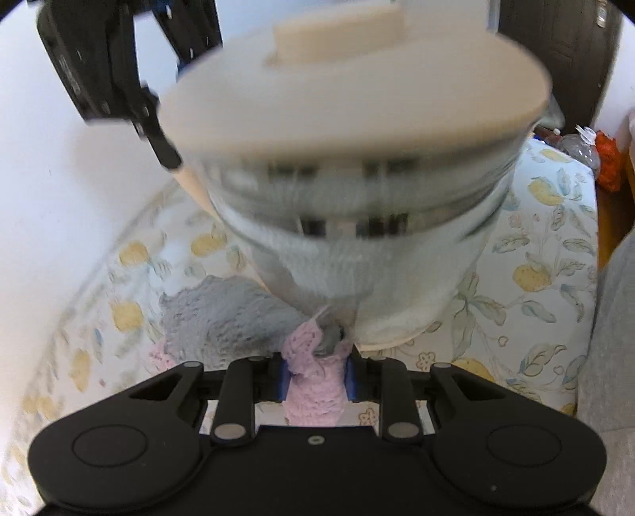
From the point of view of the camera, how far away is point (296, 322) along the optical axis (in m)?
0.124

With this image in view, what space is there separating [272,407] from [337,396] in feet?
0.288

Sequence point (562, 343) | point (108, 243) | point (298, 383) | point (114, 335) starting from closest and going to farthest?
point (298, 383), point (562, 343), point (114, 335), point (108, 243)

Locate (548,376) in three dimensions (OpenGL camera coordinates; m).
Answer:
(0.170, -0.076, -0.161)

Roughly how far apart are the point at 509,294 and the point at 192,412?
22.1 cm

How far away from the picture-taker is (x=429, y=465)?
0.157 feet

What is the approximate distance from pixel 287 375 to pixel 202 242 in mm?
198

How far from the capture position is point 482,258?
0.687ft

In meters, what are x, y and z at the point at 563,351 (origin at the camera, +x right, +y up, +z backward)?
(0.191, -0.061, -0.166)

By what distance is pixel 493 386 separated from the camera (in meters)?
0.074

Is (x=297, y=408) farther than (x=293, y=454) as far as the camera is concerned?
Yes

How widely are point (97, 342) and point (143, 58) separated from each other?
0.315 metres

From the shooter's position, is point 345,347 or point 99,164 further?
point 99,164

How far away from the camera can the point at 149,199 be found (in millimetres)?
325

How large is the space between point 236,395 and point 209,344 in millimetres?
56

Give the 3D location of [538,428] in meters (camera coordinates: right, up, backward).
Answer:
(0.053, -0.037, -0.049)

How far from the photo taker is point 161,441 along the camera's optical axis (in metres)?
0.051

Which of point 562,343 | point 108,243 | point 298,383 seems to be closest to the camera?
point 298,383

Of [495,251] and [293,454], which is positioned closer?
[293,454]

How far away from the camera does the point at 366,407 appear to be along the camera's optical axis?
0.579 ft

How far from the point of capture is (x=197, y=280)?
249 mm

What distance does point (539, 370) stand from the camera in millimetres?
165

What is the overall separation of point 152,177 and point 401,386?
36.2 centimetres
